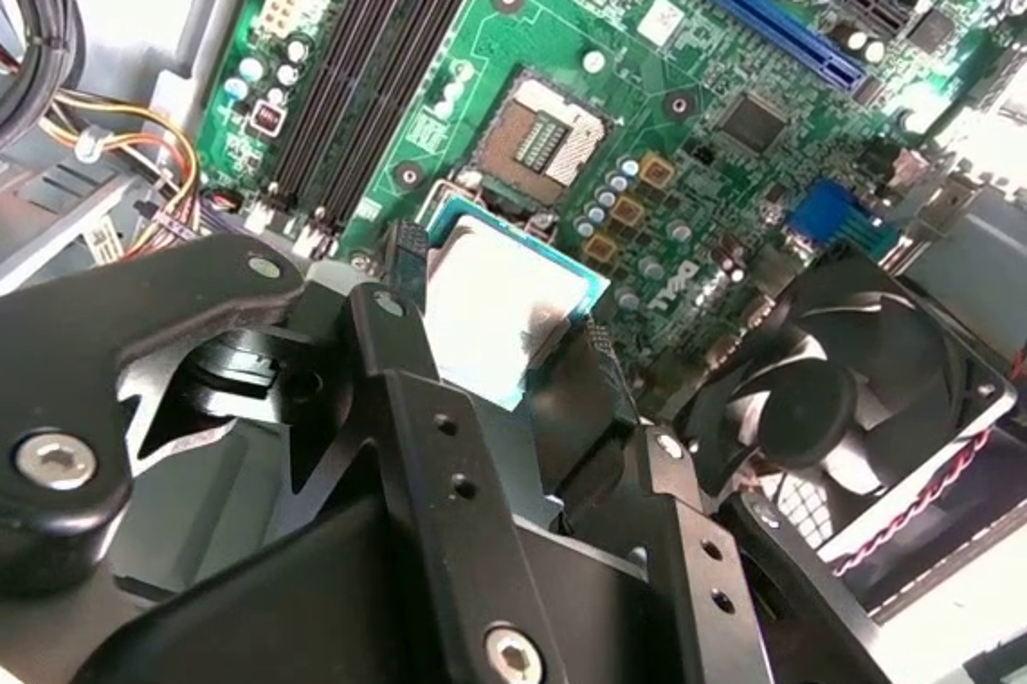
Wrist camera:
### would the open socket at column 546, row 135 be more than 20 millimeters across
Reply YES or NO.
YES

### Work out how far the black fan at column 851, row 380 is from the camera's viewpoint. I need it in mm. Just the number.
210

### Please identify which of the cpu at column 499, row 314 and the open socket at column 546, row 135 is nearest the camera.
cpu

### From the camera, how far is the green motherboard at column 698, row 202? I need it in mm. Just the number.
285

